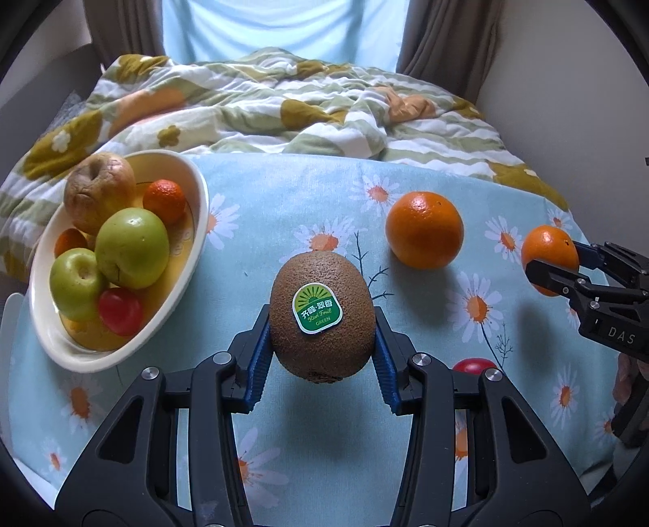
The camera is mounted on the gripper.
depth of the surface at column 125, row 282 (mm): 117
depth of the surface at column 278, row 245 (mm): 182
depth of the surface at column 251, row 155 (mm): 238
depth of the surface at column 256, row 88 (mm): 628
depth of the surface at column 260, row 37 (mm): 943
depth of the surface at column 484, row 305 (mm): 168
